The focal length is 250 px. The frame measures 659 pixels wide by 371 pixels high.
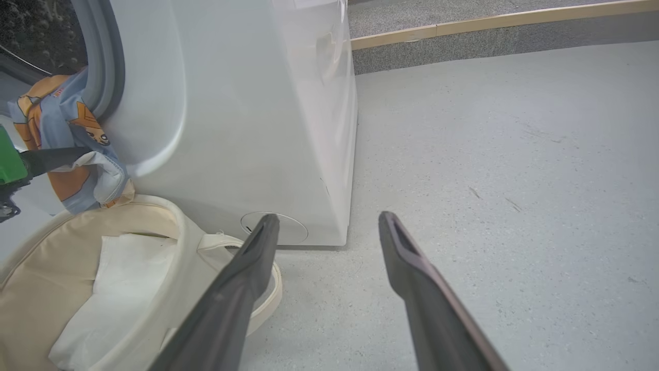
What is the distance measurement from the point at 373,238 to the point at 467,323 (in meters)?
0.420

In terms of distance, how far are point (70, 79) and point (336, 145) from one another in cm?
33.0

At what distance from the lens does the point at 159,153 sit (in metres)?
0.320

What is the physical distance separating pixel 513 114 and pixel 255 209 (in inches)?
25.55

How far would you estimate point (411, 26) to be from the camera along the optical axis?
2.509 ft

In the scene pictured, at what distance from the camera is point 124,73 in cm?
24.0

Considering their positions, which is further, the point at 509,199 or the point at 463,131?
the point at 463,131

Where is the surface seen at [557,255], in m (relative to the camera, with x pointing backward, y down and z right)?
(-0.390, 0.112, 0.369)

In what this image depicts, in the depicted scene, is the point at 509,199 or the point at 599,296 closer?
the point at 599,296

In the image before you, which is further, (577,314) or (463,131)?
(463,131)

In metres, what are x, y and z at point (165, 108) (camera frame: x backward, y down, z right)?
(-0.265, -0.081, -0.171)

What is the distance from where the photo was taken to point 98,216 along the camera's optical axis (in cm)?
40.3

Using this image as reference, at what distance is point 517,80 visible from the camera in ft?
2.269

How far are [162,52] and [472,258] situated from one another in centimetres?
49.3

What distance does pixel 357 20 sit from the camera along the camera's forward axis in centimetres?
85.7

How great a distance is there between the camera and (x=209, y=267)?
13.59 inches

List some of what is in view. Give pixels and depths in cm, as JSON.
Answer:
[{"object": "clothes", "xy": [62, 118], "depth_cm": 26.9}, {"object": "washing machine", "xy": [257, 103], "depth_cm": 22.7}, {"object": "raised kerb", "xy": [489, 23], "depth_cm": 71.9}]

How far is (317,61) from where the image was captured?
28.5 cm
